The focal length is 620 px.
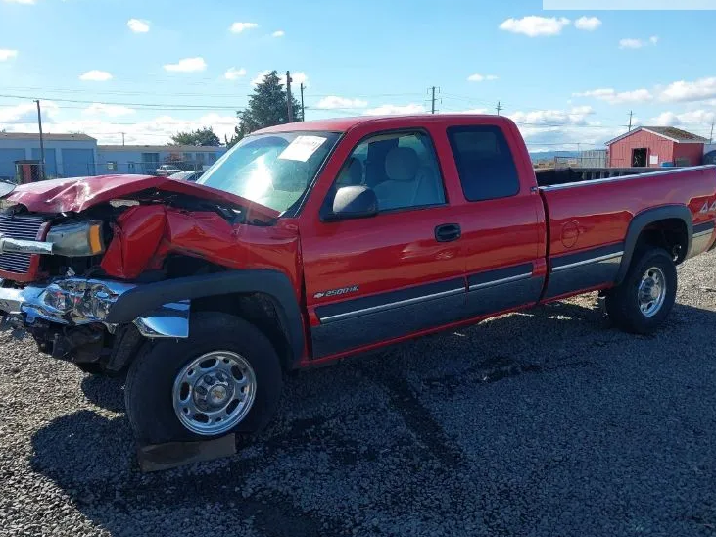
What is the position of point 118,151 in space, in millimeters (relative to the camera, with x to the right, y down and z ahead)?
(-26238, -12801, 68342)

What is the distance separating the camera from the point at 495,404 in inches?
168

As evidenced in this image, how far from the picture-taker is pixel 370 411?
4.18 m

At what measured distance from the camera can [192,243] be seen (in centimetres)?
337

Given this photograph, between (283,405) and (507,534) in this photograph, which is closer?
(507,534)

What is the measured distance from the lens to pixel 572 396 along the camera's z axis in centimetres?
440

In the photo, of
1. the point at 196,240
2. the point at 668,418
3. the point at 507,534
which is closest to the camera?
the point at 507,534

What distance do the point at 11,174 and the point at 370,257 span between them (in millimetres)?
55088

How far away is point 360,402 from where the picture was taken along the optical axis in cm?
432

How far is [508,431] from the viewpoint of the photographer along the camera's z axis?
152 inches

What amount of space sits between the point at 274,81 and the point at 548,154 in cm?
3120

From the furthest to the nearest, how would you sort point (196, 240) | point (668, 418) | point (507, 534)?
point (668, 418) > point (196, 240) > point (507, 534)

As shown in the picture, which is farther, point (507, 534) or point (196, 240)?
point (196, 240)

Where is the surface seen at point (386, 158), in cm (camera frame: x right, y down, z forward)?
(20, -77, 434)

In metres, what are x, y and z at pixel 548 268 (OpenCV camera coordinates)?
(1.52, 0.00, 5.01)

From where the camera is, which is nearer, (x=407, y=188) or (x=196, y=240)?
(x=196, y=240)

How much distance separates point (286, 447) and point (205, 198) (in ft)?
5.02

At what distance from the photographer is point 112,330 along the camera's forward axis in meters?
3.33

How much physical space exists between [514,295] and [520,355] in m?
0.71

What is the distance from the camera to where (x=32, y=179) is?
1194 inches

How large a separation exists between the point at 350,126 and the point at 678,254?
3884 mm

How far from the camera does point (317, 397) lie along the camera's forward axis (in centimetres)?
444

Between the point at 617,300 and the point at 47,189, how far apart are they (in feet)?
15.8
